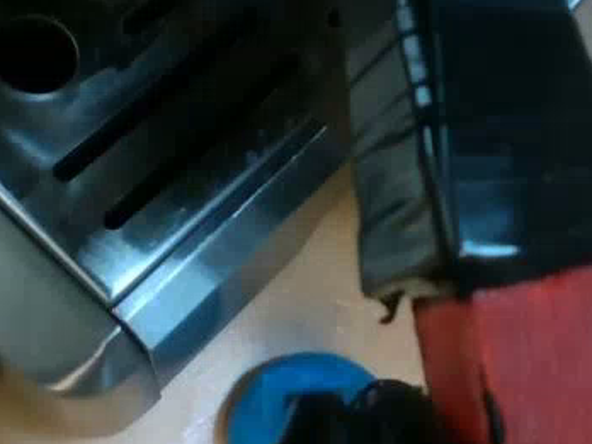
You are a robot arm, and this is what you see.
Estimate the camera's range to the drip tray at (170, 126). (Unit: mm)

About 247 mm.

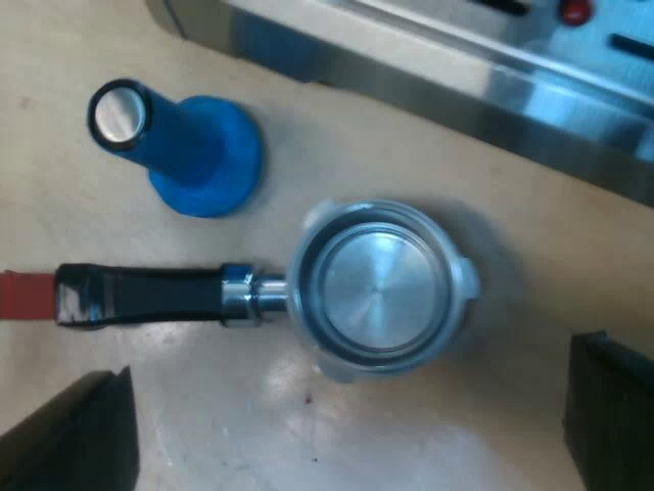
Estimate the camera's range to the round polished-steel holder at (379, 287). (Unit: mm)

About 226 mm.

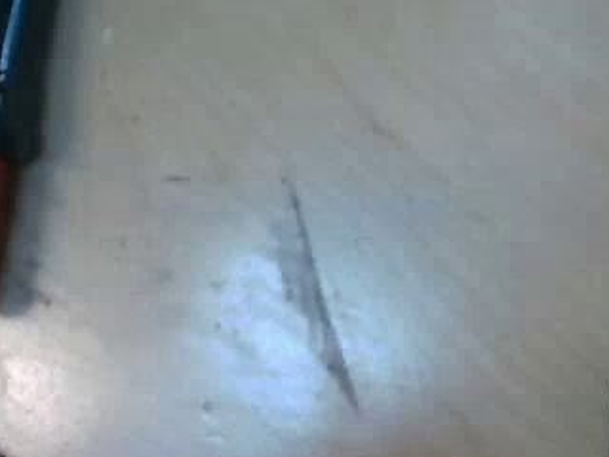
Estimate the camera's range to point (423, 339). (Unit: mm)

About 320 mm.

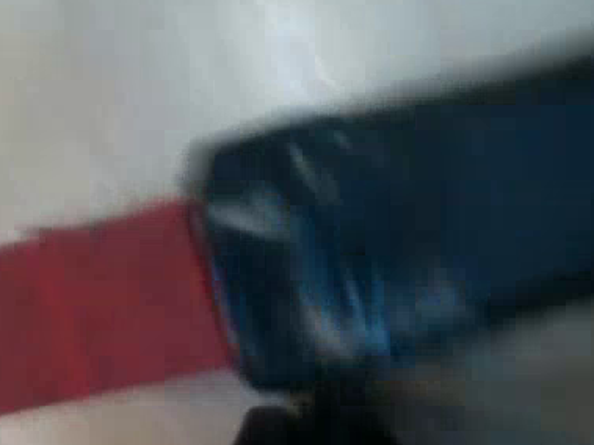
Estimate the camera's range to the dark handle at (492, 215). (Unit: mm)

About 95 mm.

